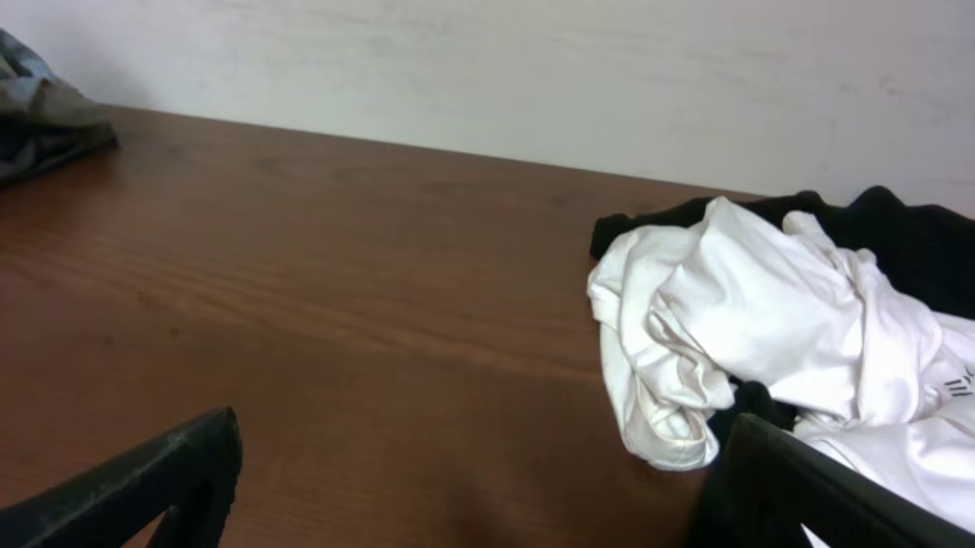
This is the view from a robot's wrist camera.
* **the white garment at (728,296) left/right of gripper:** right
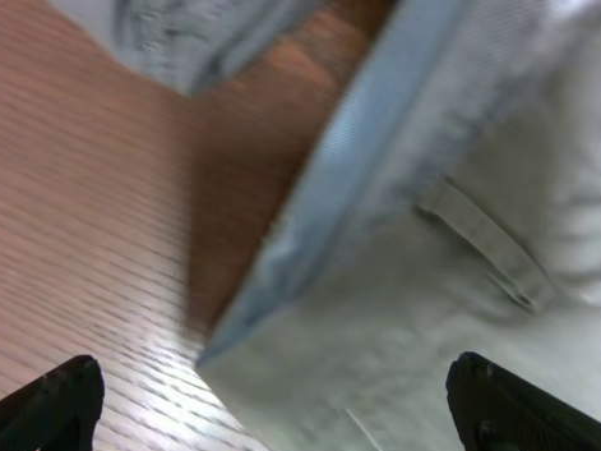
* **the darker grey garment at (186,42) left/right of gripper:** left
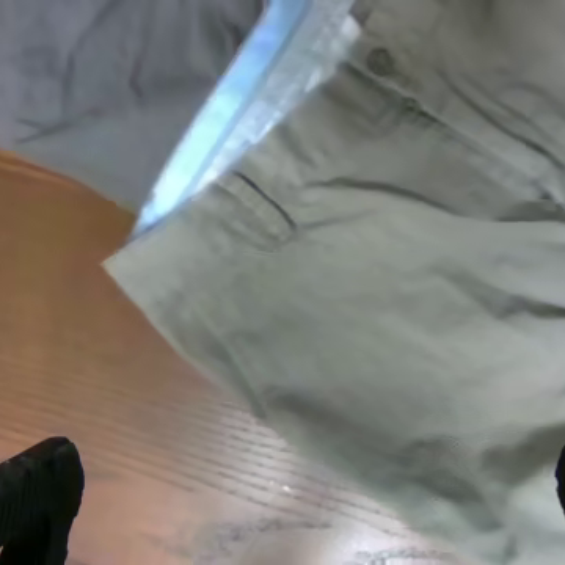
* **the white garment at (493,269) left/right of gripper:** right
